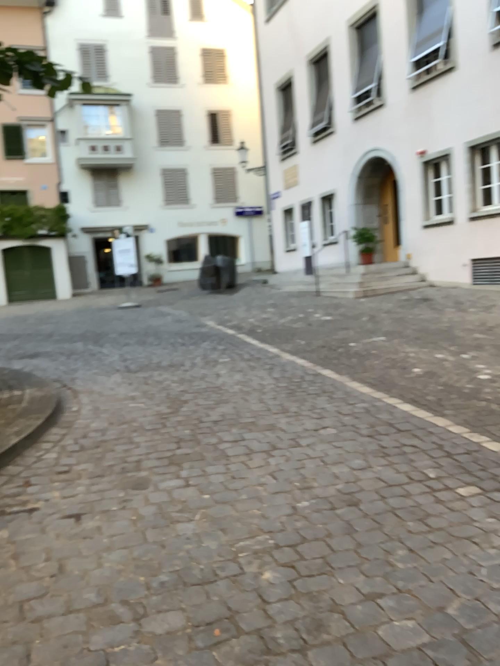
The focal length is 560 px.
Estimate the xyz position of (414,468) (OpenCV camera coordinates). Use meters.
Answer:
(1.00, 0.87, 3.41)

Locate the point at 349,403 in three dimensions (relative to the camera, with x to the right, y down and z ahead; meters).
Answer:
(0.87, 0.67, 4.86)

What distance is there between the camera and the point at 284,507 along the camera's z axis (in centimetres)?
289

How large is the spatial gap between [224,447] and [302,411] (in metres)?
1.05

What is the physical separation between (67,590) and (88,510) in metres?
0.69

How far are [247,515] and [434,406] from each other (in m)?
2.50

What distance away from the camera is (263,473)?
333 cm

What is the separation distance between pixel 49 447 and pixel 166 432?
0.82 meters

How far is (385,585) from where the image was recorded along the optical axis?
2215mm

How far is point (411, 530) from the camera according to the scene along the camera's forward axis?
2652mm

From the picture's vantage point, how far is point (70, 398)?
495 cm

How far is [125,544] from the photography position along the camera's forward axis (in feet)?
8.32

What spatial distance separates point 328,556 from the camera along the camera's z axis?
7.95 ft

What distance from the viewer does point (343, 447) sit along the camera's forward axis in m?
3.77

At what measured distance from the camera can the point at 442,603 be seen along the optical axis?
2.10 meters

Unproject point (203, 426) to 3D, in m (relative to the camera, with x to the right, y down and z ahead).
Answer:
(-0.35, 0.77, 4.25)

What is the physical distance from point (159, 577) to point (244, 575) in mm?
350
